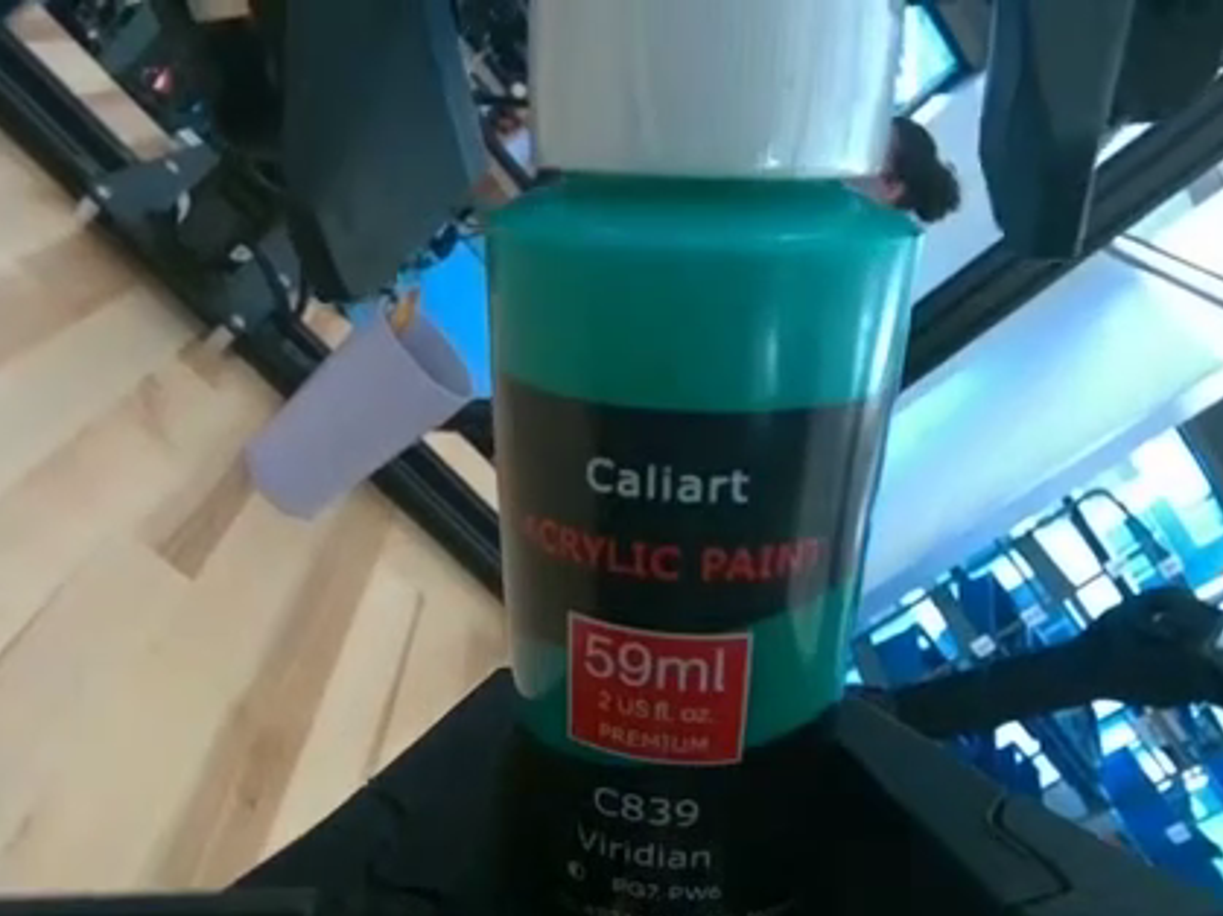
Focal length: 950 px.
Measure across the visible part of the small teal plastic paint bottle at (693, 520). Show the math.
Actual size ≈ 3.0 cm
Endpoints: (503, 520), (865, 520)
Size in the image = 865 - 503 = 362 px
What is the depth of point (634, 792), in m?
0.081
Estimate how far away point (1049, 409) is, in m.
3.993
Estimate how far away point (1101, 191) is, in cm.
58.4
